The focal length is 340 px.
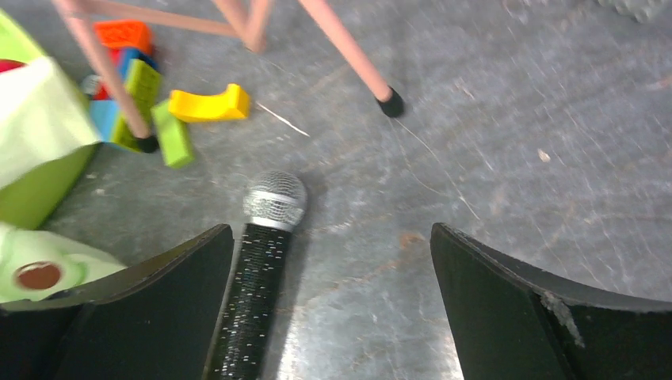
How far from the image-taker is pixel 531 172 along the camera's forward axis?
0.266 m

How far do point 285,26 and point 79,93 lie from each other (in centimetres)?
23.6

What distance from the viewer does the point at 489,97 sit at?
0.289 m

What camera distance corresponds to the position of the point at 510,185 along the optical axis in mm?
267

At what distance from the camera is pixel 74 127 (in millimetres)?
230

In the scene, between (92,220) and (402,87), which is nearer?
(402,87)

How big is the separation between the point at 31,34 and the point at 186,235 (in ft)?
1.325

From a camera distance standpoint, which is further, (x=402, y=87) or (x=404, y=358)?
(x=402, y=87)

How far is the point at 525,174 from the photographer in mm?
267

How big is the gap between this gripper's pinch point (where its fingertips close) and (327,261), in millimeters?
145

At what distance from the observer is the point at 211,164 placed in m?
0.343

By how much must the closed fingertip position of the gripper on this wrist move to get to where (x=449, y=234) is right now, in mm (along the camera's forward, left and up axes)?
(-22, -44, 1)

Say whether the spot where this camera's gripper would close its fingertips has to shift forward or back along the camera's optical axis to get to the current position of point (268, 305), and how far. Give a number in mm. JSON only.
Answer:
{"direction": "forward", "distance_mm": 112}

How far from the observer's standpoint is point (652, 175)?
245mm

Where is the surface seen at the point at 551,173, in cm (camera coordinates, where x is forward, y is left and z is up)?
(26.2, -16.8, 1.4)

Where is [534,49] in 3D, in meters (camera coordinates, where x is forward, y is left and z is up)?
(0.290, -0.171, 0.122)

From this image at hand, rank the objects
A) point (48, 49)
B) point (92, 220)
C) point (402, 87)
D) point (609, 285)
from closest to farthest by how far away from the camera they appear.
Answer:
point (609, 285), point (402, 87), point (92, 220), point (48, 49)

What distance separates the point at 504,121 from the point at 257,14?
0.212m

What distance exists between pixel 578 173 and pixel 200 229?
1.068 ft

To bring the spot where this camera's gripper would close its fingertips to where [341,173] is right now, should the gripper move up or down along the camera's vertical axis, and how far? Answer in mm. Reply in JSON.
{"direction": "up", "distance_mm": 33}

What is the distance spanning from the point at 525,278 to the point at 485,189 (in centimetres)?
20.2

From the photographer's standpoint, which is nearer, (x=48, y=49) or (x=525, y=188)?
(x=525, y=188)

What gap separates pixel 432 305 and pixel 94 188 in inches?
14.51

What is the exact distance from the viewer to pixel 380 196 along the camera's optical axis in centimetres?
29.1

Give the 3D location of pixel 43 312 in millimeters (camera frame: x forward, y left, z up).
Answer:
(54, 46, -19)

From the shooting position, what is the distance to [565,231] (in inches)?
9.84

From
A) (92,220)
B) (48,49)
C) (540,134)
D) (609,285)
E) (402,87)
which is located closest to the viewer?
(609,285)
